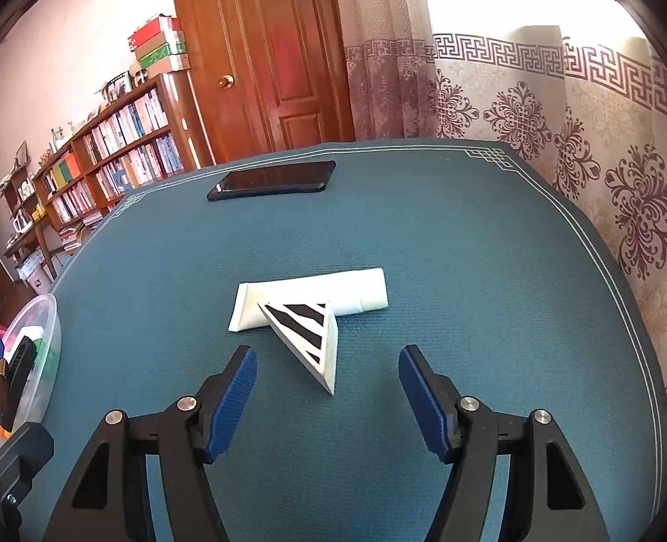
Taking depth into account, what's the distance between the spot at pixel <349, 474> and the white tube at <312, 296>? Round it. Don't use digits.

ten centimetres

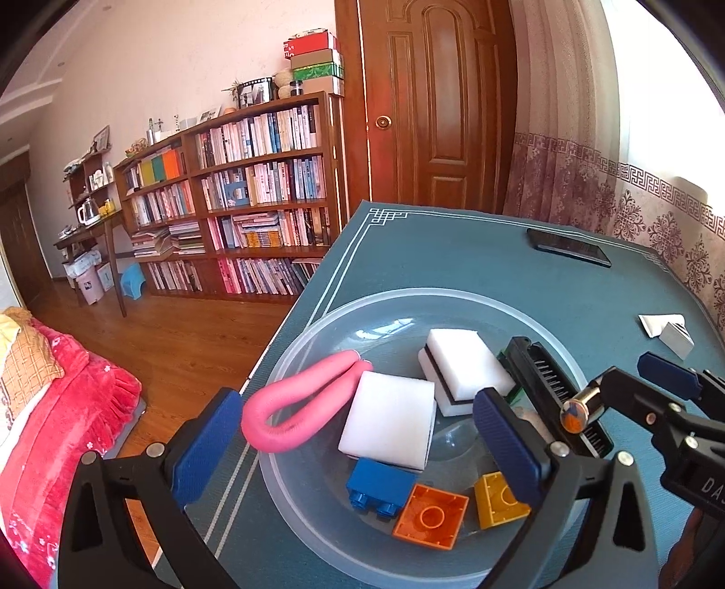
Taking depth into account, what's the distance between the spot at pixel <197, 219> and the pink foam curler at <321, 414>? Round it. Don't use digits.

one hundred sixty-one centimetres

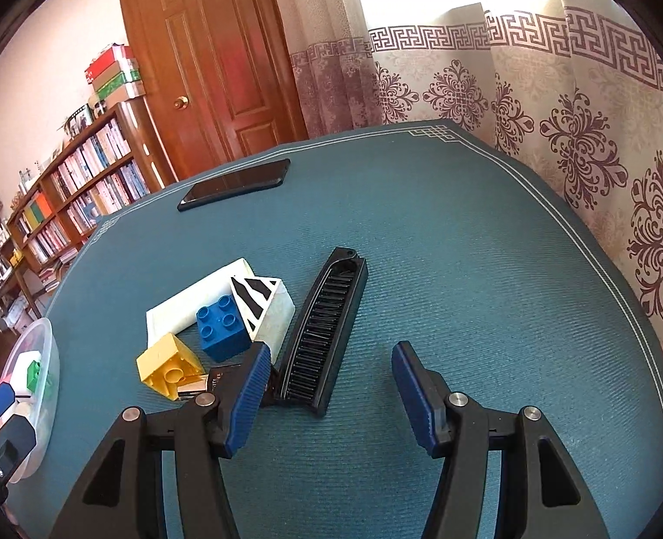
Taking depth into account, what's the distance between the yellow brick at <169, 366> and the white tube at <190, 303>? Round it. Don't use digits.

six centimetres

